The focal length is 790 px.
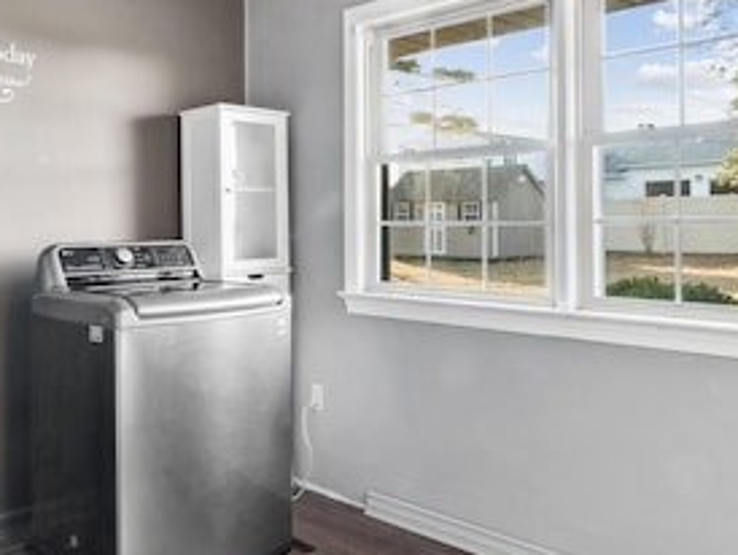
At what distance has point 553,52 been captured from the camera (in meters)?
2.72

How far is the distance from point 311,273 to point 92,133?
3.71 ft

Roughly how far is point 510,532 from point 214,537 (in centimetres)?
105

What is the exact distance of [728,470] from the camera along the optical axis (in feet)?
7.88

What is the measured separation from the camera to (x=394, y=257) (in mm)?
3382

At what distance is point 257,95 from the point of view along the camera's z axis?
3761 millimetres

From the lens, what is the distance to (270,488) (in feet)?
9.07

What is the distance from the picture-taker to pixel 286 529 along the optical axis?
2.84 meters

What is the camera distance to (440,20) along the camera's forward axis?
3.11 m

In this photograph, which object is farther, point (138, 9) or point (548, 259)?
point (138, 9)

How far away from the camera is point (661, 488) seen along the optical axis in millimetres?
2537

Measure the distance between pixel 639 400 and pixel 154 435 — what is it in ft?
4.95

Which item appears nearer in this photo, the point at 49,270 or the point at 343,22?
the point at 49,270

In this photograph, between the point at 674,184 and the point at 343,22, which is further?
the point at 343,22

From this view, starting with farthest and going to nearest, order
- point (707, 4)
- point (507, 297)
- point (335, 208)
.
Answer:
point (335, 208), point (507, 297), point (707, 4)

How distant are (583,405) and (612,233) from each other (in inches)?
22.8

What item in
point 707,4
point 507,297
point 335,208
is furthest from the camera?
point 335,208

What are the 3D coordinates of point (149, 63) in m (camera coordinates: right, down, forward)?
(-0.98, -0.95, 3.40)

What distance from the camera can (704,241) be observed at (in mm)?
2504

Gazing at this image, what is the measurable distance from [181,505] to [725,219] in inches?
74.0

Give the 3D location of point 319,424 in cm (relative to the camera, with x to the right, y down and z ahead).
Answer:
(-24, 65, 359)

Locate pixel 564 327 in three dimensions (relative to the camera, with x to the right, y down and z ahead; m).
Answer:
(0.64, 0.16, 2.72)

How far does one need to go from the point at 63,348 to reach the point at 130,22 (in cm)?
154
